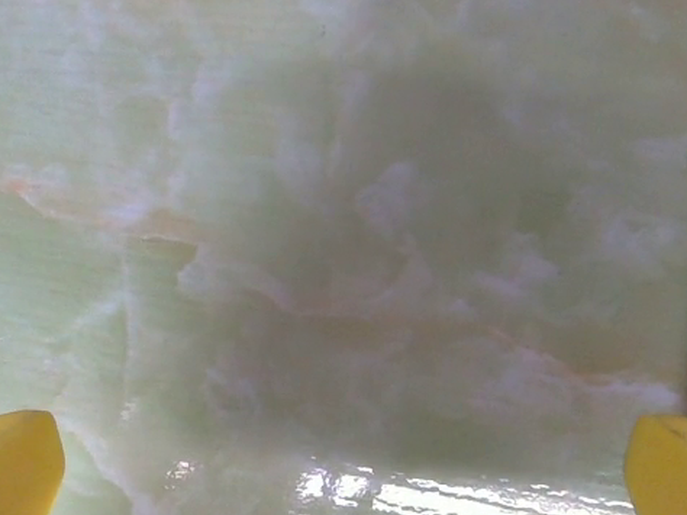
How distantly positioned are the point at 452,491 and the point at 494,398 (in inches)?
0.85

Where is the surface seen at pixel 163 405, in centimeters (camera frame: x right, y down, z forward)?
(-3.9, 3.2, 12.4)

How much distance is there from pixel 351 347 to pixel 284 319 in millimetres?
15

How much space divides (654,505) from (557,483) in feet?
0.11

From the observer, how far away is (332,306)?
119mm

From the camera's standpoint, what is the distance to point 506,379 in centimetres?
11.8

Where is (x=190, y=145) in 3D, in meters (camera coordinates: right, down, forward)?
(-0.032, -0.024, 0.118)

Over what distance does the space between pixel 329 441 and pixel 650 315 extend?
0.230 feet

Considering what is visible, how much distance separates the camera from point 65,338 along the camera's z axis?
0.12m

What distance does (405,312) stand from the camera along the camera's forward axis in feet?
0.39

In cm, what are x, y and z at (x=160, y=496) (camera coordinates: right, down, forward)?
(-4.0, 5.2, 12.6)

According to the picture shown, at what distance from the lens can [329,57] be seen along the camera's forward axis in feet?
0.38

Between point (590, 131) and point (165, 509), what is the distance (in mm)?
120

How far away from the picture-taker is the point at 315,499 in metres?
0.12

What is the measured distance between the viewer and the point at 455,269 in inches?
4.60

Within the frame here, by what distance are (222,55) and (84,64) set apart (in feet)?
0.10

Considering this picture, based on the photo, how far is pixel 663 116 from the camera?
0.11 m

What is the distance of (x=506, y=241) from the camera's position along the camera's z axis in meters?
0.12
